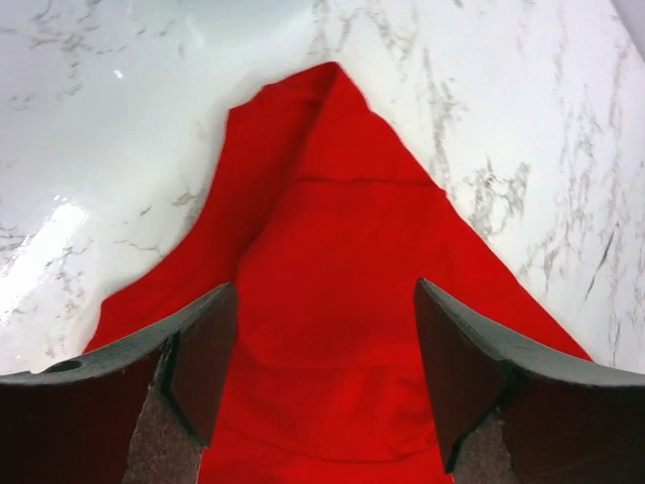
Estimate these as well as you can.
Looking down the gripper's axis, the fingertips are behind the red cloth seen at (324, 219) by 3.3 inches.
